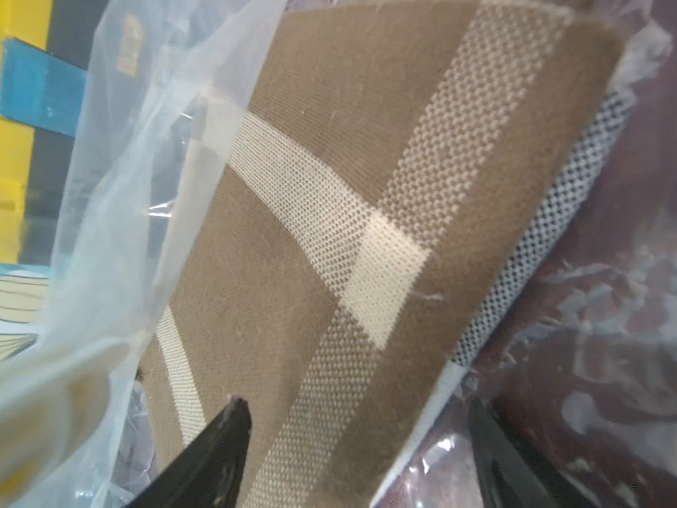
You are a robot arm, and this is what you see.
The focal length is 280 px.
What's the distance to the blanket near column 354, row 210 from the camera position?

approximately 9.8 centimetres

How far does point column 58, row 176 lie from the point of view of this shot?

approximately 32.1 centimetres

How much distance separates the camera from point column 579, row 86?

approximately 6.0 centimetres

